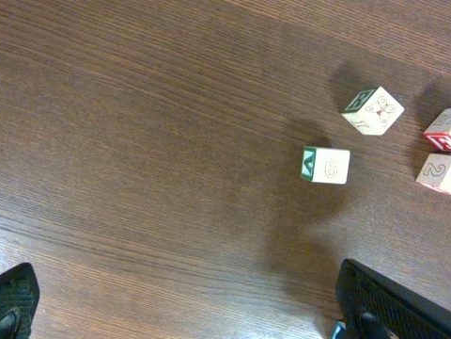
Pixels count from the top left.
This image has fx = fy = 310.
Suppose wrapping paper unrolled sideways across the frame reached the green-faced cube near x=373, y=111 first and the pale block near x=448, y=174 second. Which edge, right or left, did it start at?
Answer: left
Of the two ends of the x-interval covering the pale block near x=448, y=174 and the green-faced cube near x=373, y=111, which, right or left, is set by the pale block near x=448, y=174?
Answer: right
